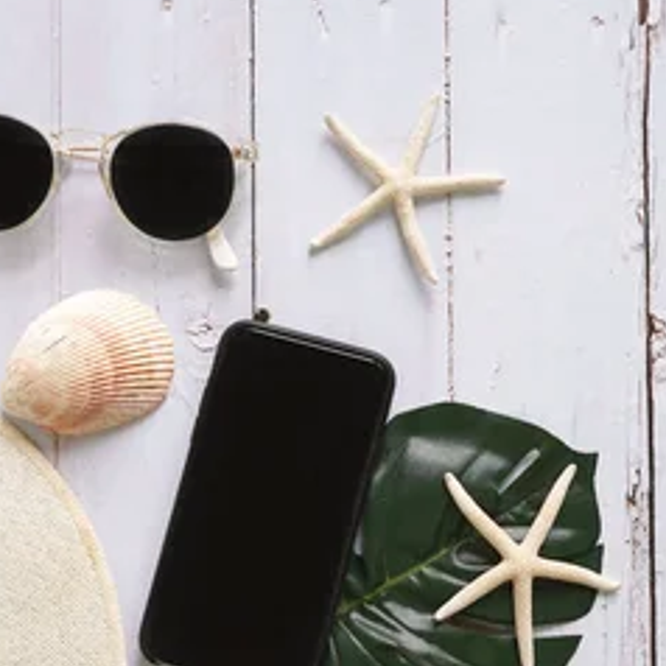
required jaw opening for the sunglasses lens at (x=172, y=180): 5 cm
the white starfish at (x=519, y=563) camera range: 66 cm
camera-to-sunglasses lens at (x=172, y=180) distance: 65 cm
